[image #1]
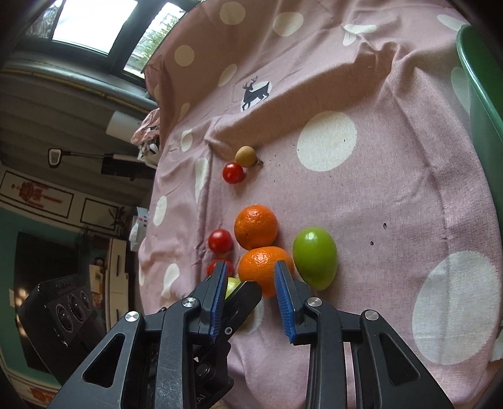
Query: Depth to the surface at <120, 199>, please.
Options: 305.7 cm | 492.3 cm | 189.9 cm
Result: 189.9 cm
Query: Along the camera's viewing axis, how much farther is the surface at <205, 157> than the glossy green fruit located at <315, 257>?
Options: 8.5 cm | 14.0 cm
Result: 14.0 cm
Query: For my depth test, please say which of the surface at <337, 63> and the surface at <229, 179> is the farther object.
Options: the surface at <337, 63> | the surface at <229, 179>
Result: the surface at <229, 179>
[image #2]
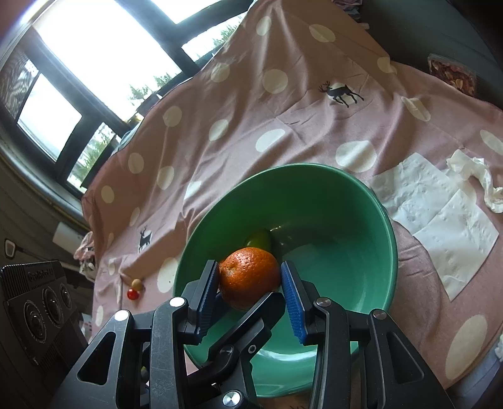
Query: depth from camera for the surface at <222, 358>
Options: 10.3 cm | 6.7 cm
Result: 6.7 cm
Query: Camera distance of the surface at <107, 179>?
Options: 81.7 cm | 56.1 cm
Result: 56.1 cm
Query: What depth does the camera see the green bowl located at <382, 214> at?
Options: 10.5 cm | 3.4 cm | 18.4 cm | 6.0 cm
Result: 10.5 cm
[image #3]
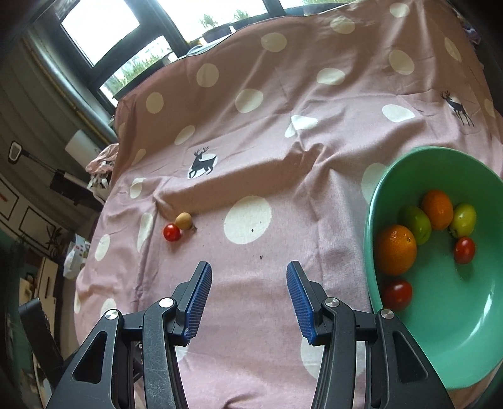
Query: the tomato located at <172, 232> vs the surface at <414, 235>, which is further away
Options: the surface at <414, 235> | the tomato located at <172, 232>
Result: the tomato located at <172, 232>
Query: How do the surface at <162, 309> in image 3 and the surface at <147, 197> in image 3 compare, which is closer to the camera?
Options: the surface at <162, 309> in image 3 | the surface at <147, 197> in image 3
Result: the surface at <162, 309> in image 3
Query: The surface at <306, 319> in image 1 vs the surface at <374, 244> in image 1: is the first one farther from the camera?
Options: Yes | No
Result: No
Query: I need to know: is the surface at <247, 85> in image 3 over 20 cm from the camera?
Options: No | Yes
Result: Yes
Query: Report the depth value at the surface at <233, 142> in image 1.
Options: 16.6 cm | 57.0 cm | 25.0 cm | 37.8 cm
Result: 25.0 cm
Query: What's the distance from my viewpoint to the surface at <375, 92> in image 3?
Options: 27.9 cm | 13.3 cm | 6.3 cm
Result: 27.9 cm
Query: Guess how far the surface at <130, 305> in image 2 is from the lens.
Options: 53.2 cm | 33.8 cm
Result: 33.8 cm
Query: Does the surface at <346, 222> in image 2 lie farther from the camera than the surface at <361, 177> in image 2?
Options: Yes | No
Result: No
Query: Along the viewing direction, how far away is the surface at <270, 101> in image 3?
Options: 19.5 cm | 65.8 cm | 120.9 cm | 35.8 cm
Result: 35.8 cm
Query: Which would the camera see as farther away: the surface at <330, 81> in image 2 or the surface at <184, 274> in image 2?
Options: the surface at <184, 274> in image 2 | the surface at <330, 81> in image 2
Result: the surface at <330, 81> in image 2
